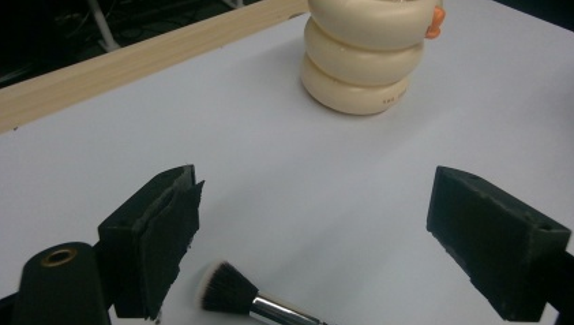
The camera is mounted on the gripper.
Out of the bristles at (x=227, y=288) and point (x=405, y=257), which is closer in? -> bristles at (x=227, y=288)
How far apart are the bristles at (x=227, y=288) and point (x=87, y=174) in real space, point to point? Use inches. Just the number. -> 5.5
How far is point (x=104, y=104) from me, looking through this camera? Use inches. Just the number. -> 10.3
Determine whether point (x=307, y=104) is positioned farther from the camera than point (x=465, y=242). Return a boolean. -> True
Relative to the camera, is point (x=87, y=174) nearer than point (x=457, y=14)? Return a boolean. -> True
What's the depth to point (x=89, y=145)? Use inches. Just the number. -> 9.2
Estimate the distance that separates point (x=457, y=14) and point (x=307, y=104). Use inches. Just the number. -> 11.6
